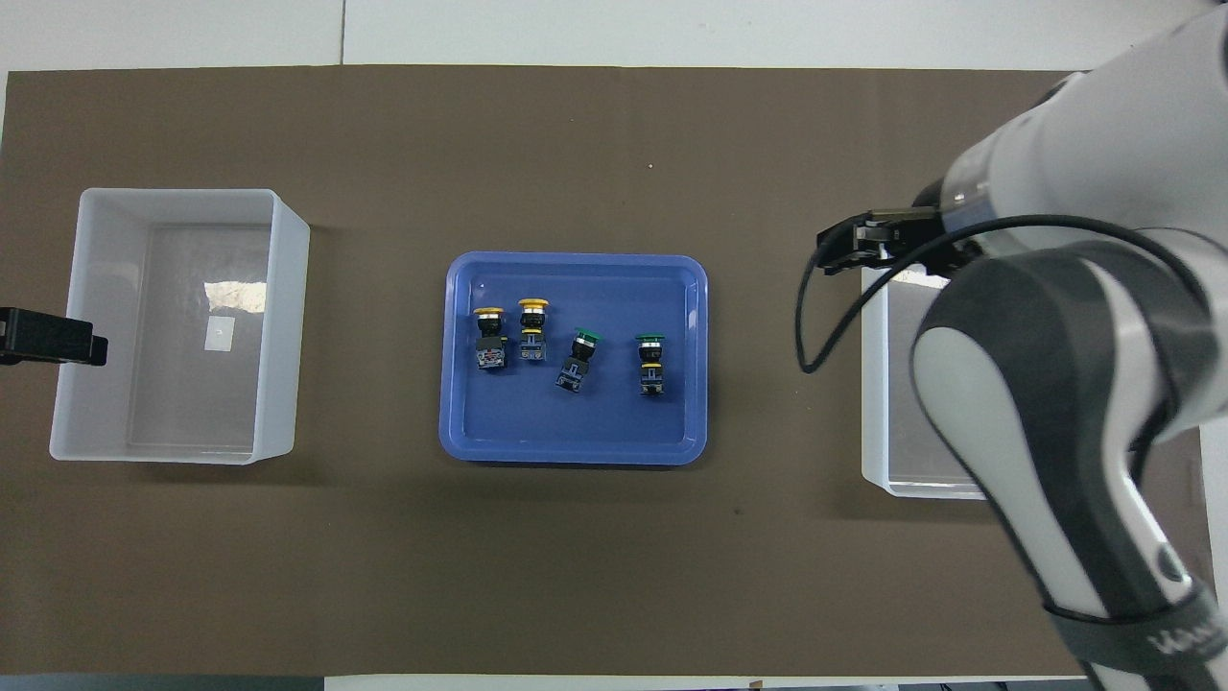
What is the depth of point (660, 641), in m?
0.81
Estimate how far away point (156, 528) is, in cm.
82.6
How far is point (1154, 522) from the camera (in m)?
0.26
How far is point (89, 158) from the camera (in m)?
0.89
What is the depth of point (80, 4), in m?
0.92
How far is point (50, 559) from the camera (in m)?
0.82
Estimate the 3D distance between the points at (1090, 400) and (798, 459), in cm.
60.3
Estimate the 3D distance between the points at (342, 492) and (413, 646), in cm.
21.1
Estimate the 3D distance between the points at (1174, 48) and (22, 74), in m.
1.26
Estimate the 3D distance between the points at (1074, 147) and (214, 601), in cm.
96.2
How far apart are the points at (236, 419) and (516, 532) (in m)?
0.39
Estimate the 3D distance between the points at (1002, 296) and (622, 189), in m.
0.65
